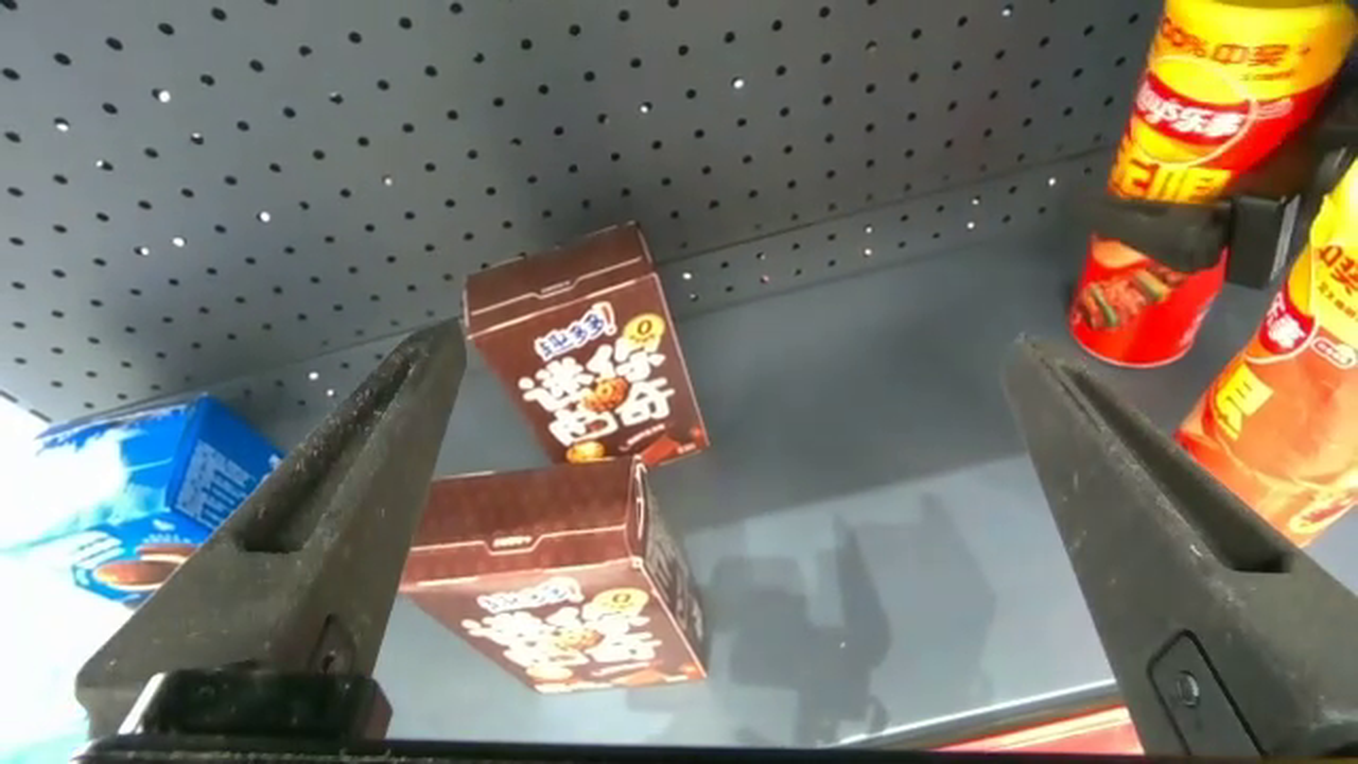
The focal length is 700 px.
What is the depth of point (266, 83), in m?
0.338
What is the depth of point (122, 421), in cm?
41.4
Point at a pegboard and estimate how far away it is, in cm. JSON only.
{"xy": [281, 158], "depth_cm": 36.6}
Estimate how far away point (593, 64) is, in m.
0.363
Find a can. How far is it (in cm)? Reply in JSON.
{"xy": [1246, 54], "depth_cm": 28.8}
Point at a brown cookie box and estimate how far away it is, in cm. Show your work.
Pixel: (567, 321)
Edge pixels: (508, 388), (673, 332)
Apparent size = √((673 - 508)² + (388 - 332)²) = 174 px
True size ≈ 8.8 cm
Distance = focal length · true size / apparent size = 700 · 8.8 / 174 = 35.4 cm
